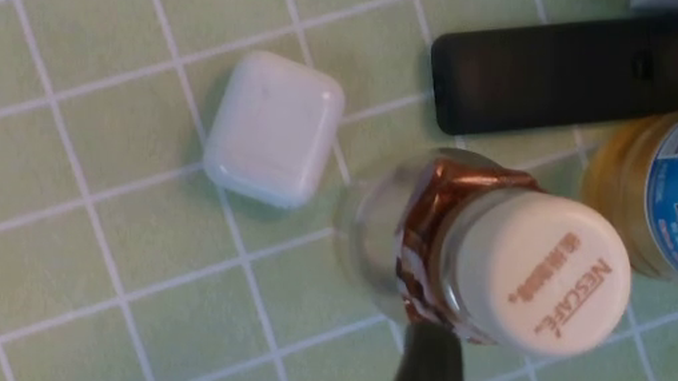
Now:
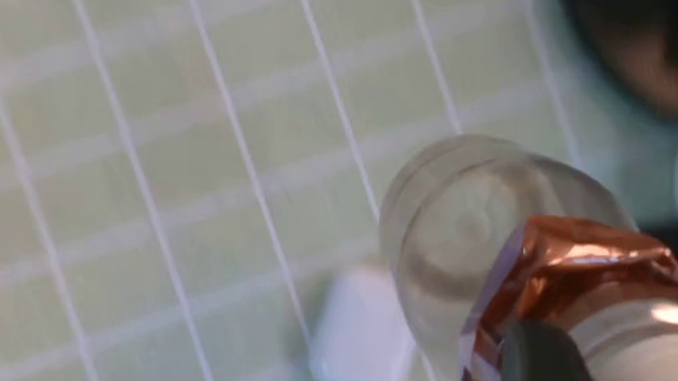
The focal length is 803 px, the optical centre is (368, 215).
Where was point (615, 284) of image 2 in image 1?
moved
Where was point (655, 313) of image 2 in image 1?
moved
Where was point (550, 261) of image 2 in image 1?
moved
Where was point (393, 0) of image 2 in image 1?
out of view
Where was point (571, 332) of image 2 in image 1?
moved
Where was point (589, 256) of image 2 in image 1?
moved
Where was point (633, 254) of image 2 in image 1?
moved
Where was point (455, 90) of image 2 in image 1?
out of view
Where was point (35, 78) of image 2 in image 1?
out of view
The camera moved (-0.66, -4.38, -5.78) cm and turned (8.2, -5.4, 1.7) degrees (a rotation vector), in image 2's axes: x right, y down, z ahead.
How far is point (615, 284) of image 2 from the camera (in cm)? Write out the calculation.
In image 1: it moved, so can't triangulate
Estimated depth ≈ 14.0 cm
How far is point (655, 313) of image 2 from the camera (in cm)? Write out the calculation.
In image 1: it moved, so can't triangulate
Estimated depth ≈ 12.6 cm
